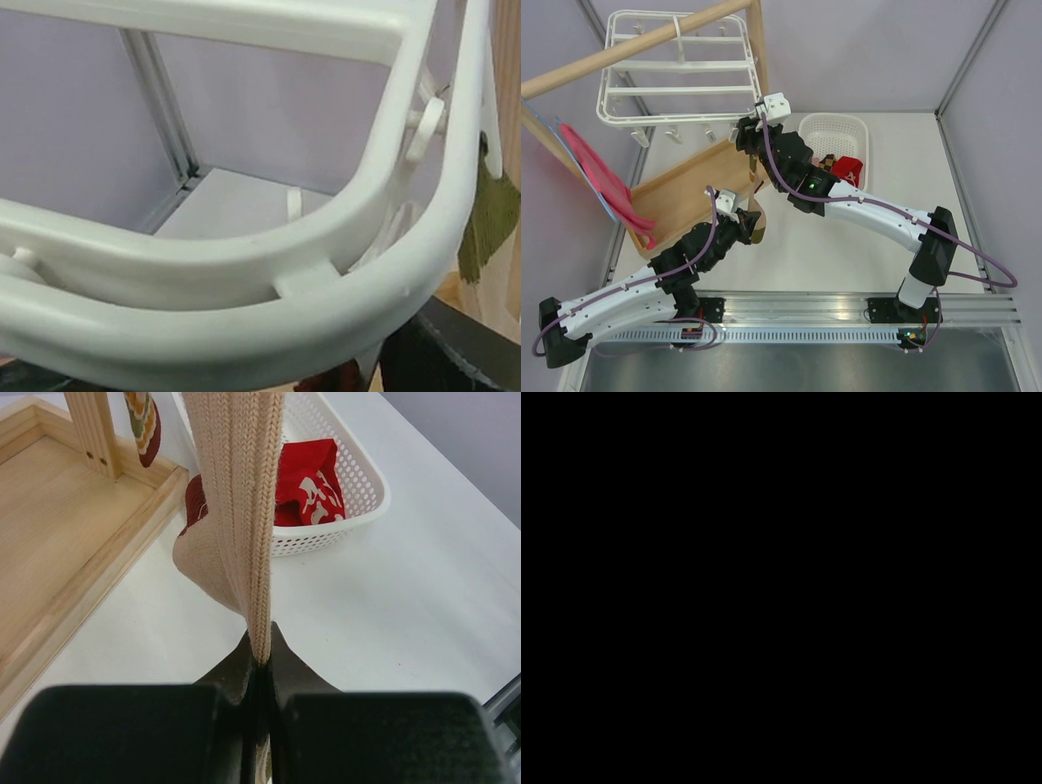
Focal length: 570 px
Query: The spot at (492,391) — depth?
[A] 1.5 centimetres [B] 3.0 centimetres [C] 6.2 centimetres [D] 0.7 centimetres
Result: C
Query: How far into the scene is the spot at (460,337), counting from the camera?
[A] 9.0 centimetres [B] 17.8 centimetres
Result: A
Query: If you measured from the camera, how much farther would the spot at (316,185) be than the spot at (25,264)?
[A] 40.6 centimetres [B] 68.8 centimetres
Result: B
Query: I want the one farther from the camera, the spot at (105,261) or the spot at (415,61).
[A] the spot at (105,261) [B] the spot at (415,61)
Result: B
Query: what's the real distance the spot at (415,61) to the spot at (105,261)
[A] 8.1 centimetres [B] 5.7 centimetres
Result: A
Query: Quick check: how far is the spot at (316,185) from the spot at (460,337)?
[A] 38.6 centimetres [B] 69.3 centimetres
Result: B
